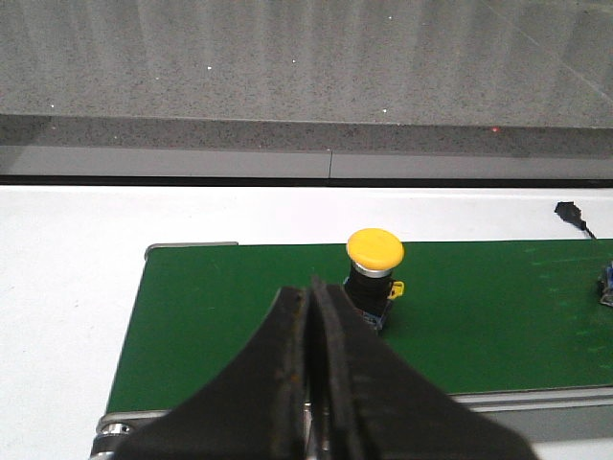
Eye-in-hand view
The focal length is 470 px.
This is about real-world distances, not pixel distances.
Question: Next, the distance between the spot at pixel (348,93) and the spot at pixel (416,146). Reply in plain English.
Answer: About 4.6 inches.

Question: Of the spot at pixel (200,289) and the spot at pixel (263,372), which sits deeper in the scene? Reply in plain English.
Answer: The spot at pixel (200,289) is more distant.

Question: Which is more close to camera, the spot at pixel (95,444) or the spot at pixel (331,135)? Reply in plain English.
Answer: The spot at pixel (95,444) is closest.

